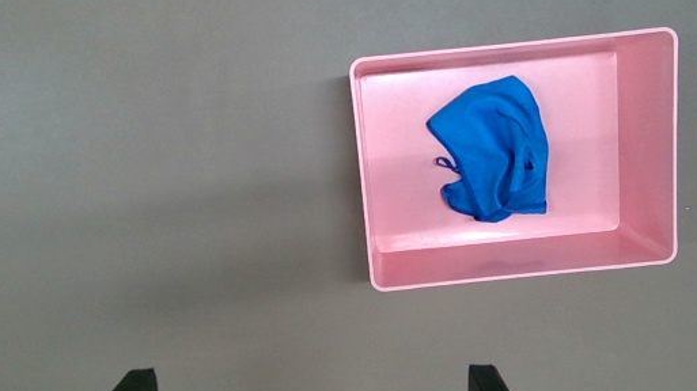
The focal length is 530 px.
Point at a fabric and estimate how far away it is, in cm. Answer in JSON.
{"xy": [491, 129], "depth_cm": 59.7}
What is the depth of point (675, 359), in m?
0.666
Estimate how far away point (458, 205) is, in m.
0.628
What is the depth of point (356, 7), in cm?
59.3
